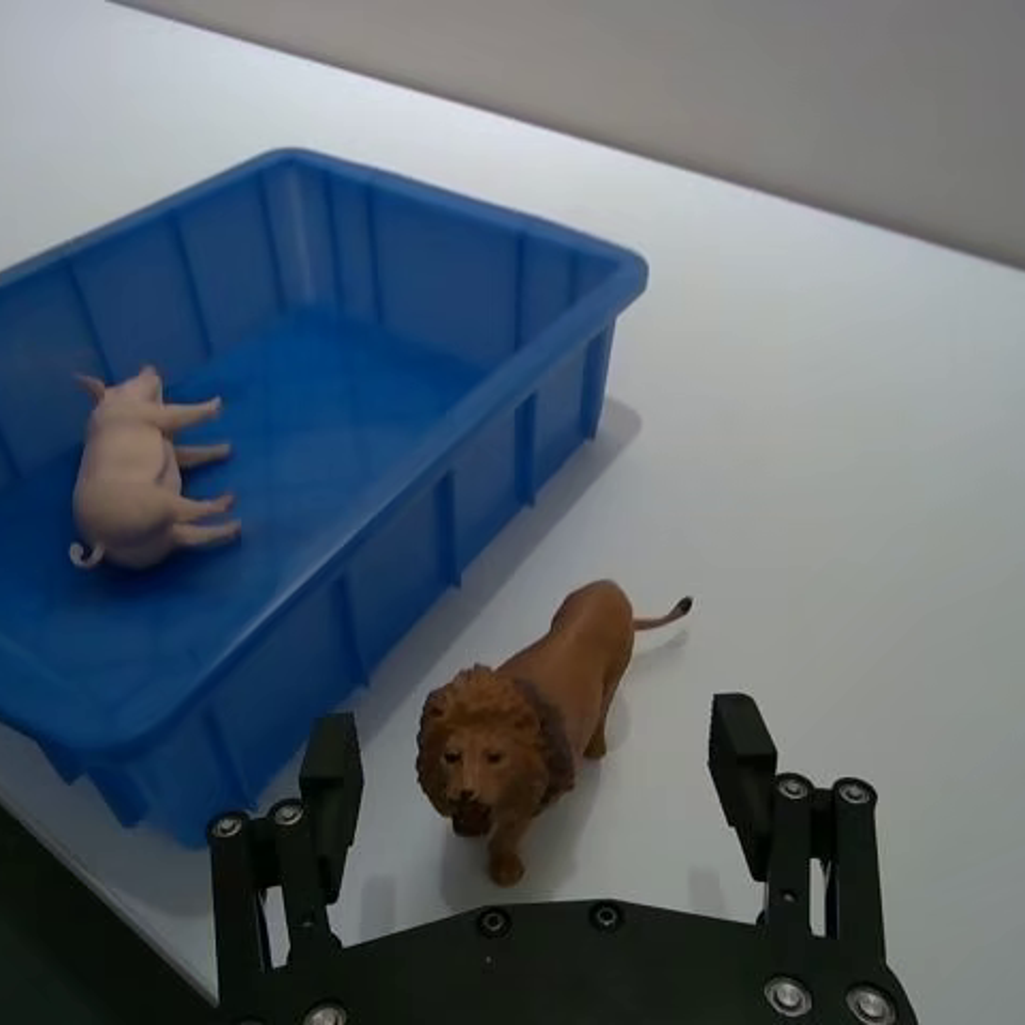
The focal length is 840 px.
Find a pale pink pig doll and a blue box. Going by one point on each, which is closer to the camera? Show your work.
Pale pink pig doll: pixel (133, 513), depth ≈ 26.0 cm
Blue box: pixel (398, 336), depth ≈ 38.1 cm
Depths: 26.0 < 38.1
Answer: pale pink pig doll
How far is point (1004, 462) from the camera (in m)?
0.34
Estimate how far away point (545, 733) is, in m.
0.17
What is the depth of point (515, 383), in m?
0.25
